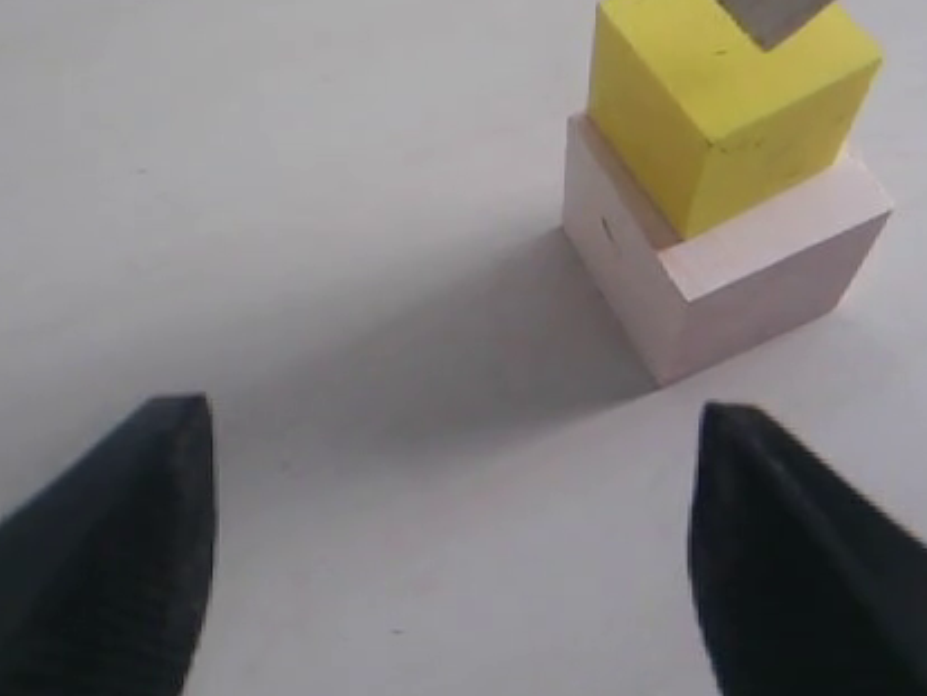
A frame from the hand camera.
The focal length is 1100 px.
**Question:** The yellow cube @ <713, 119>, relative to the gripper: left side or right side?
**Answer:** right

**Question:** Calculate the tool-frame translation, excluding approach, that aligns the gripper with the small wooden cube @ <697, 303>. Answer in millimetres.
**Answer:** 77 millimetres right, then 87 millimetres down

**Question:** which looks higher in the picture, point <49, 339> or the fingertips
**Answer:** point <49, 339>

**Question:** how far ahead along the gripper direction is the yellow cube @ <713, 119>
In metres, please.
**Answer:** 0.197 metres

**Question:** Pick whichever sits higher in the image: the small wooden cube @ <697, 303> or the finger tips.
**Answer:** the small wooden cube @ <697, 303>

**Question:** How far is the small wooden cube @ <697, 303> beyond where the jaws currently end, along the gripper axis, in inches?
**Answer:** 8.6 inches

